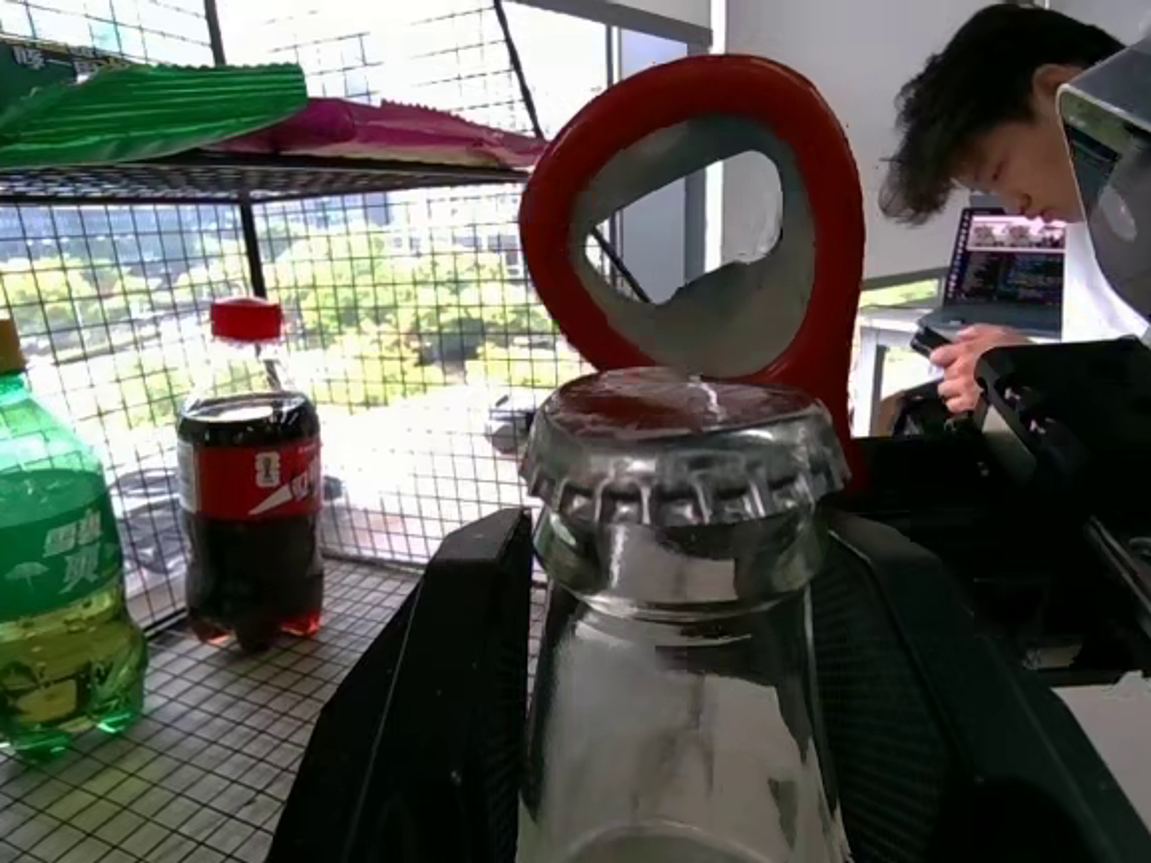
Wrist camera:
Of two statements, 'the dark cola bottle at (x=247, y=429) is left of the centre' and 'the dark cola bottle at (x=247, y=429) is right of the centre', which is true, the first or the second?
the first
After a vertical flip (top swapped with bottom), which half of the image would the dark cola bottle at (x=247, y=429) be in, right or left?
left
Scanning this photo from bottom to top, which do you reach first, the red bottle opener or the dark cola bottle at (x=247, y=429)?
the dark cola bottle
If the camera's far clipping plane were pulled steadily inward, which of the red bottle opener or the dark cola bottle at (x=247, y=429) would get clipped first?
the dark cola bottle
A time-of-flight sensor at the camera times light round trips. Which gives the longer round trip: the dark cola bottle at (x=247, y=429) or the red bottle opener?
the dark cola bottle
